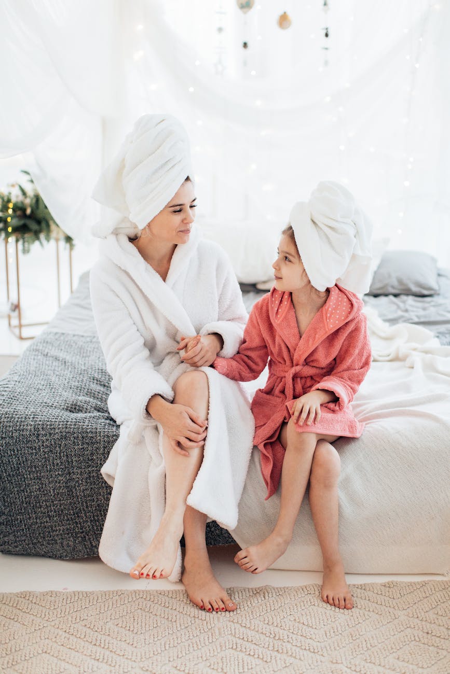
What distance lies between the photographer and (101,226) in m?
1.71

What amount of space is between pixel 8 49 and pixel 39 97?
23 cm

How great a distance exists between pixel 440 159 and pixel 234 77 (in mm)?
1117

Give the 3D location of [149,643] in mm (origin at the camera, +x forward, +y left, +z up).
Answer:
(1326, 155, -628)

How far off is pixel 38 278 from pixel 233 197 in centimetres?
172

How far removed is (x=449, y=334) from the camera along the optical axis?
96.7 inches

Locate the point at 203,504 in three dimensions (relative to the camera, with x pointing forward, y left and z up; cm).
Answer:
(141, 5, -36)

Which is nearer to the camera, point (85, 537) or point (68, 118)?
point (85, 537)

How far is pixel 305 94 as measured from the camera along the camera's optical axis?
323cm

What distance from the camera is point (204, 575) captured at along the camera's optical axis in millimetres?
1479

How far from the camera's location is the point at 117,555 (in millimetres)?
1544

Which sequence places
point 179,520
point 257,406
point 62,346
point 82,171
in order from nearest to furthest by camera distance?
1. point 179,520
2. point 257,406
3. point 62,346
4. point 82,171

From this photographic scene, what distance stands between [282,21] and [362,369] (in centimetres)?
205

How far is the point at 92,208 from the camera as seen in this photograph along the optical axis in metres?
3.03

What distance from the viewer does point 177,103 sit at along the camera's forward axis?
3.22 m

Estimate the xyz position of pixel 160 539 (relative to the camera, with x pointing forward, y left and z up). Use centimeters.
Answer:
(141, 14, -44)

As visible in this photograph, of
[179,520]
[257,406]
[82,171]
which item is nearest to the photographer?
[179,520]

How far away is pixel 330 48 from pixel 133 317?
6.97 ft

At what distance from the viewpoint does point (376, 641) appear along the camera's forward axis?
4.32ft

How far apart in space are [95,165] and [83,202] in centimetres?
24

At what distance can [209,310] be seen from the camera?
1756 millimetres

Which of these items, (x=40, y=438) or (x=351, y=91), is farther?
(x=351, y=91)

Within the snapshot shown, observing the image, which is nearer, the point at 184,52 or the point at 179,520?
the point at 179,520
